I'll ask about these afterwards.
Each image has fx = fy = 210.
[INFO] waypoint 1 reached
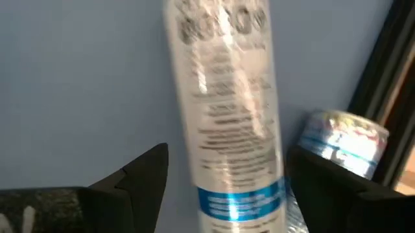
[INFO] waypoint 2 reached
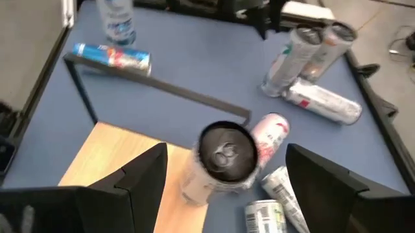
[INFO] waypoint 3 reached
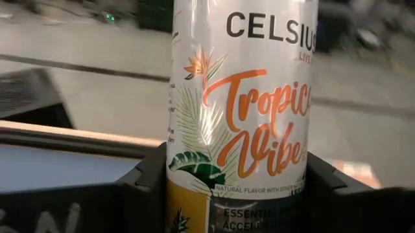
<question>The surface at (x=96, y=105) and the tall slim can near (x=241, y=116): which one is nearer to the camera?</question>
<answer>tall slim can near (x=241, y=116)</answer>
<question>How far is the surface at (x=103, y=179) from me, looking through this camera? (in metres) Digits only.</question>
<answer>0.311</answer>
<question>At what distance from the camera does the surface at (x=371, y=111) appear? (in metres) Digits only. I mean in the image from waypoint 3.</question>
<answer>1.984</answer>
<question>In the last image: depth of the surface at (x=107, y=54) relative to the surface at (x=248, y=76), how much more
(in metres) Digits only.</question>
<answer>1.825</answer>
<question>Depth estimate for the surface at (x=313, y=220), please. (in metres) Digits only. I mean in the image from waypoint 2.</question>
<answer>0.082</answer>
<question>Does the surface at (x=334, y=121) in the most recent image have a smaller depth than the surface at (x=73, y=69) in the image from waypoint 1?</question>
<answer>No.</answer>
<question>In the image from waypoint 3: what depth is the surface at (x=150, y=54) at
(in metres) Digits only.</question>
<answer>2.041</answer>
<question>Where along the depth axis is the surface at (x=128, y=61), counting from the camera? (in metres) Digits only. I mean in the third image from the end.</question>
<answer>0.129</answer>
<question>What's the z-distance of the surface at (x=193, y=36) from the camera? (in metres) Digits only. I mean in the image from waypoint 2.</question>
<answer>0.526</answer>
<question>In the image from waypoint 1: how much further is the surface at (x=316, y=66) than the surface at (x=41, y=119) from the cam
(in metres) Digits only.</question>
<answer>0.047</answer>
